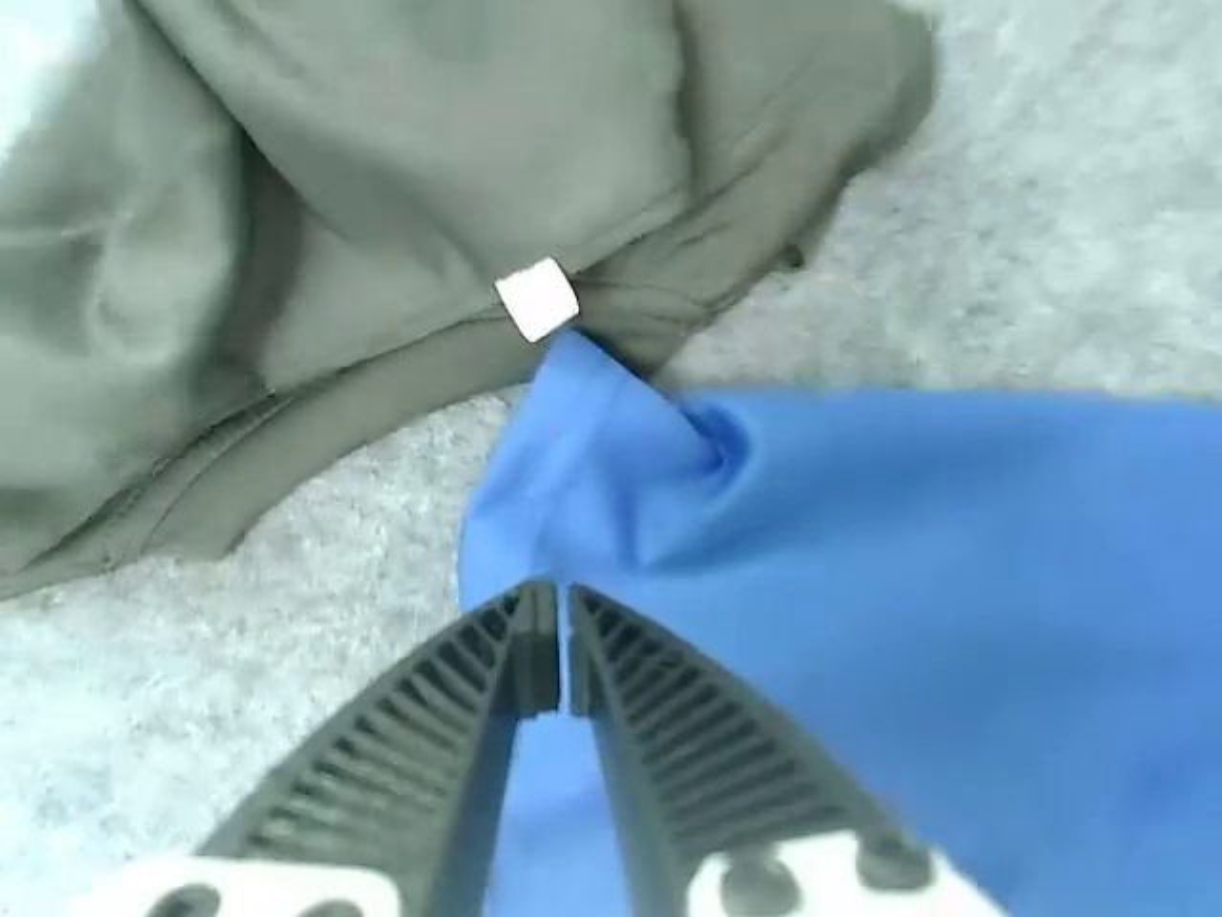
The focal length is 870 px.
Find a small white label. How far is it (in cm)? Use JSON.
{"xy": [537, 300], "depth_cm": 16.9}
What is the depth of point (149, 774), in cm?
19.3
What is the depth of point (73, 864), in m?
0.19
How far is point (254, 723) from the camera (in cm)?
19.3
